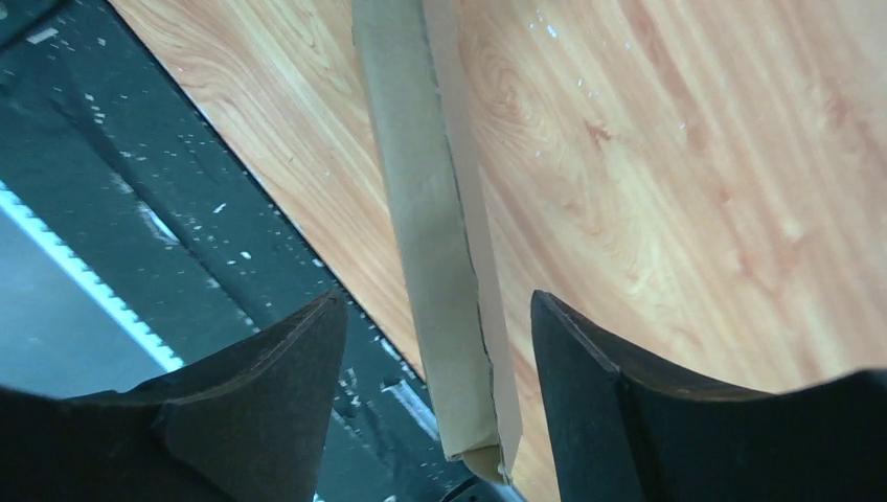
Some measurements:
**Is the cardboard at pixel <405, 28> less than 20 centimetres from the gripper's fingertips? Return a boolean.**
true

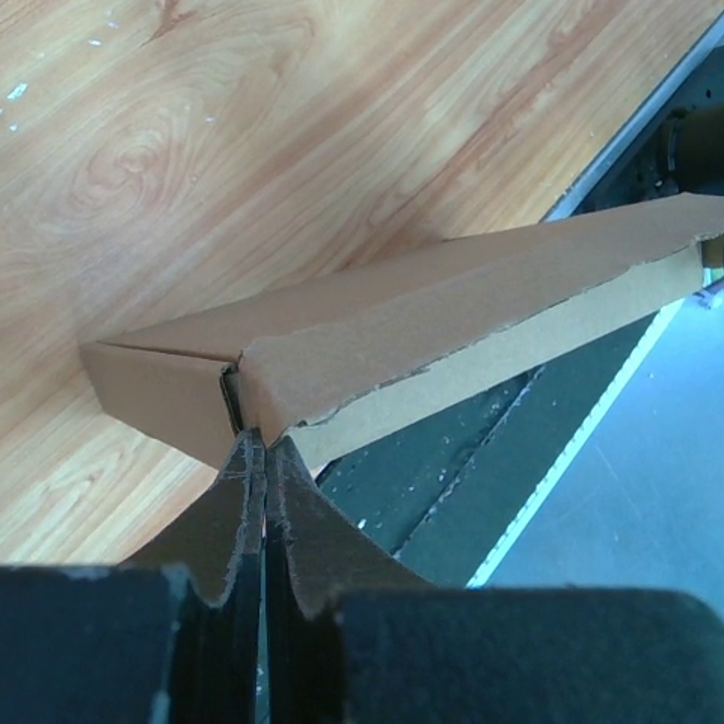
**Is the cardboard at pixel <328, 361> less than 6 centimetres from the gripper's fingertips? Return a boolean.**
true

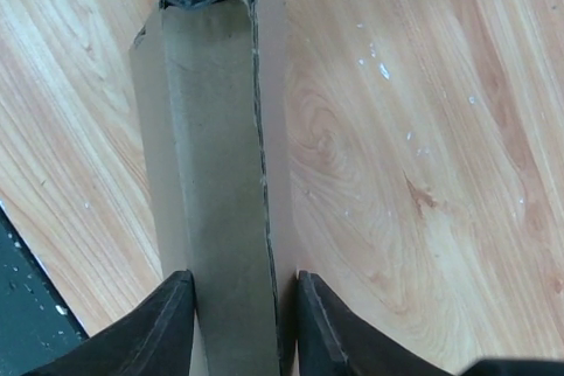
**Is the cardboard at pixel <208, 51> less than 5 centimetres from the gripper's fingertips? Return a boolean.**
false

